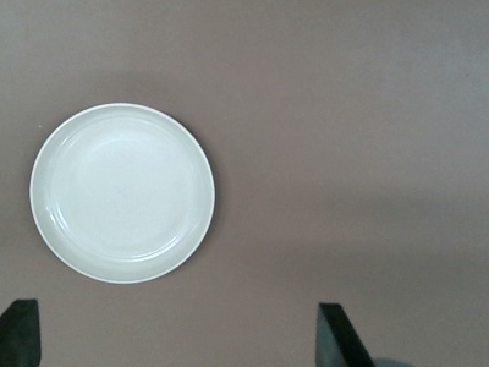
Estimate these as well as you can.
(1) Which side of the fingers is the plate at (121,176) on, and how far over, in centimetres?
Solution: Left: 8.8cm.
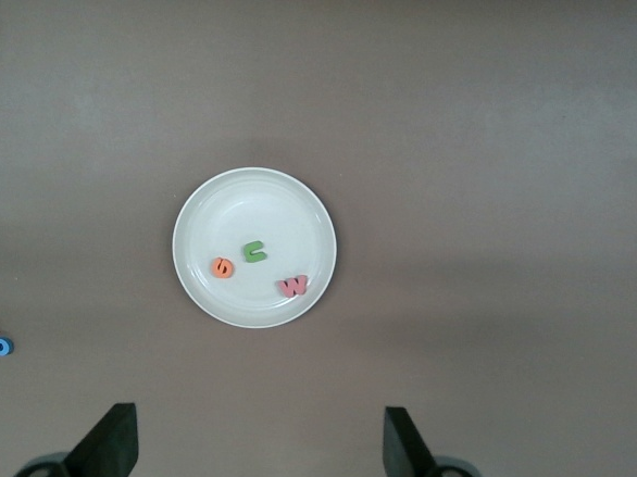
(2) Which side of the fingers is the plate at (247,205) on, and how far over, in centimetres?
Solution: Left: 4.1cm.
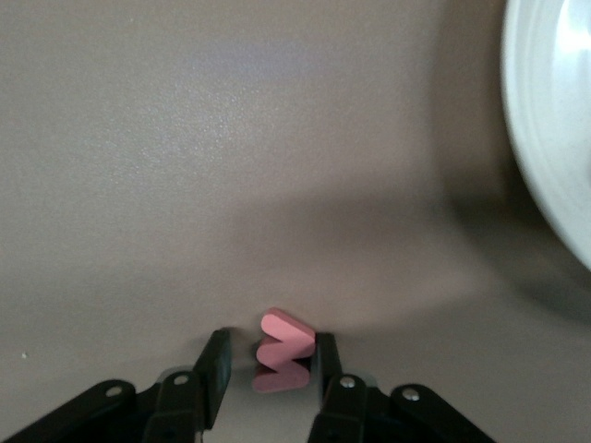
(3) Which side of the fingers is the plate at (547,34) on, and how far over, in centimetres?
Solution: Right: 9.5cm.
